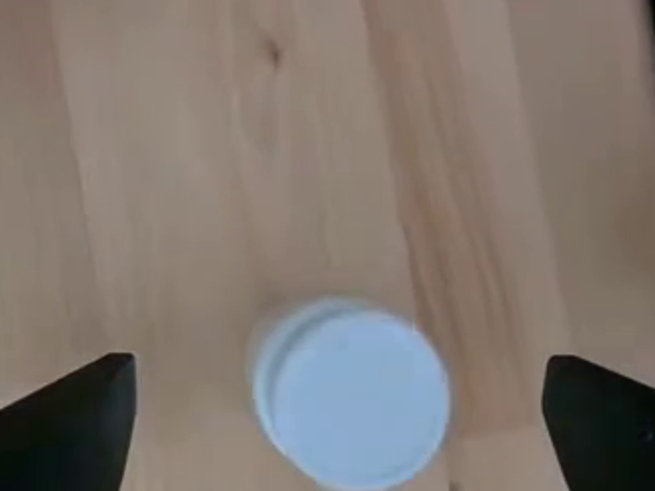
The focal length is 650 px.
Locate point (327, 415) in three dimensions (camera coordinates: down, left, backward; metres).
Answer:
(0.033, 0.000, -0.125)

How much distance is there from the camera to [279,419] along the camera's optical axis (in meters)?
0.124

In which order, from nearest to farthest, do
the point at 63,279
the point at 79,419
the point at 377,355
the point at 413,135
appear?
the point at 79,419
the point at 377,355
the point at 63,279
the point at 413,135

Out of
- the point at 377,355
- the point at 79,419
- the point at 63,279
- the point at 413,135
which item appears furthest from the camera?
the point at 413,135

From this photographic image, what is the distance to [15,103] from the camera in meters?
0.187

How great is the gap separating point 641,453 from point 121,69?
0.556 feet

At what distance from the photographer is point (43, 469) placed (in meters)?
0.071

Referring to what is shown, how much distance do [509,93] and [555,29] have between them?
0.027 meters

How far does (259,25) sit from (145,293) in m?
0.090

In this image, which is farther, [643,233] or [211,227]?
[643,233]

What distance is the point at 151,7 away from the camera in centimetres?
19.6

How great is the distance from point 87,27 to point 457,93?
0.117 m

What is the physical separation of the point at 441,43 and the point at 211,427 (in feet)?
0.458

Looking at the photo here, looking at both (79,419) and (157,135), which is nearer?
(79,419)

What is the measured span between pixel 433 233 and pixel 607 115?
2.74 inches

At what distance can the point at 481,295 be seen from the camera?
20.7 centimetres

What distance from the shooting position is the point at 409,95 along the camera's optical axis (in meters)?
0.209

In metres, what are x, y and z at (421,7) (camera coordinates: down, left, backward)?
(-0.075, -0.029, -0.212)

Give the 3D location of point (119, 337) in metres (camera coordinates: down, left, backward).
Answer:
(0.027, 0.062, -0.187)

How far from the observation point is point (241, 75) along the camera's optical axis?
0.655 ft

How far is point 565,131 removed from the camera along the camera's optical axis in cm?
21.7

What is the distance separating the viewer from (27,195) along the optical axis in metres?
0.185

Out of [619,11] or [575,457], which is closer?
[575,457]
